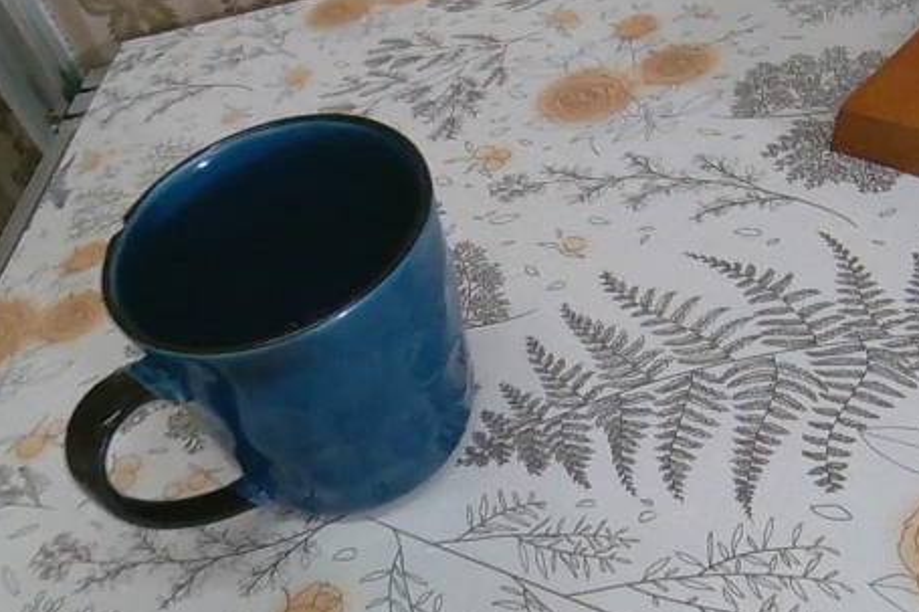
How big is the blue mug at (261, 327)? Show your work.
Physical span ≈ 10.8 cm
Endpoints: (245, 131), (276, 501)
Apparent span = √((276 − 245)² + (501 − 131)²) = 371 px
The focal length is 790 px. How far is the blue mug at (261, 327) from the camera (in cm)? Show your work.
Depth = focal length × physical span / apparent span = 790 × 10.8 / 371 = 23.0 cm
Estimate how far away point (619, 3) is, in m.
0.38
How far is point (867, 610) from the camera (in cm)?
18.9
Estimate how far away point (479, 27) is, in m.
0.40
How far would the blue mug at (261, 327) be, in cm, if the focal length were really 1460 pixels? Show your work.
Depth = focal length × physical span / apparent span = 1460 × 10.8 / 371 = 42.5 cm
